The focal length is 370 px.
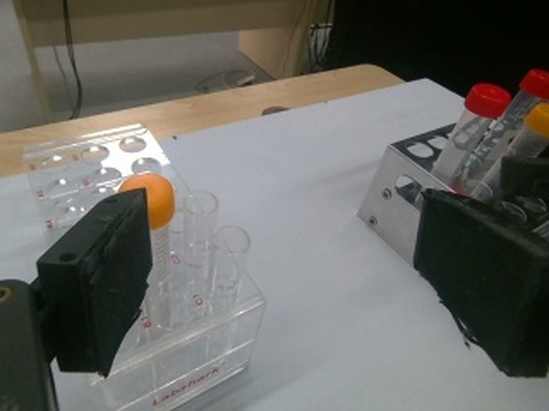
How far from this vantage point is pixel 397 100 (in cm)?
49.9

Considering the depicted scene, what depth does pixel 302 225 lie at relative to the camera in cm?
30.8

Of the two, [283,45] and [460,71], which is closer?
[460,71]

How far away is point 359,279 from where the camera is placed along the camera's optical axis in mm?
276

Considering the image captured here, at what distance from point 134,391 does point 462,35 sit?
1197mm

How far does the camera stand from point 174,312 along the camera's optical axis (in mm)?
157

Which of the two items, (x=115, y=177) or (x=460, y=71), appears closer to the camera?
(x=115, y=177)

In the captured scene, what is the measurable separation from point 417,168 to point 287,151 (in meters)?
0.146

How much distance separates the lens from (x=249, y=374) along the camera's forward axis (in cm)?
21.4

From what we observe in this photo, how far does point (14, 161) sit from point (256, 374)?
300 mm

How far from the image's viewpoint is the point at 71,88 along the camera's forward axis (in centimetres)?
167.1

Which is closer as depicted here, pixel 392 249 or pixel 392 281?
pixel 392 281

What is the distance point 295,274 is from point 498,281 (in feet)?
0.658

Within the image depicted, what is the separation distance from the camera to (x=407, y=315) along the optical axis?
26.1 centimetres

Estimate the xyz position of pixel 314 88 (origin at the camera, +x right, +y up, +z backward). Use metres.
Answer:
(0.056, 0.168, -0.538)

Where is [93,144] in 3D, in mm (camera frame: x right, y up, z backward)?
(-114, 39, -226)

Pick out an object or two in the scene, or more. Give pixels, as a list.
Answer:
- clear rack (177, 341)

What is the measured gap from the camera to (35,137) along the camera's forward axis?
0.366 meters
